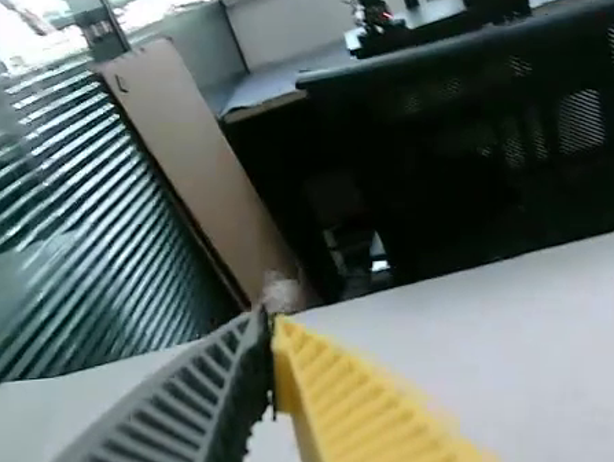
What depth does the camera see the spot at pixel [94, 128] at in cm? A rough figure will do. The estimated depth of the spot at pixel [94, 128] from the camera is 99 centimeters.
In three-dimensional space, how far apart are the spot at pixel [84, 252] and the spot at pixel [51, 168] in cm? A rough figure will do. The vector from the spot at pixel [84, 252] to the spot at pixel [51, 168] has a length of 13 centimeters.
For this image, determine the depth of the spot at pixel [80, 238]. I need it in cm. A rough figure will do. The estimated depth of the spot at pixel [80, 238] from the camera is 91 centimeters.
I want to know how far the spot at pixel [84, 252] is from the camera. I need it in cm. A rough figure will do. The spot at pixel [84, 252] has a depth from the camera of 91 centimeters.
Find the distance between the spot at pixel [338, 439] and the camera. I need it in cm. A rough figure will do. The z-distance from the camera to the spot at pixel [338, 439] is 9 centimeters.
Which is the more faraway one, the spot at pixel [51, 168] or the spot at pixel [208, 121]? Of the pair the spot at pixel [51, 168] and the spot at pixel [208, 121], the one farther out is the spot at pixel [208, 121].
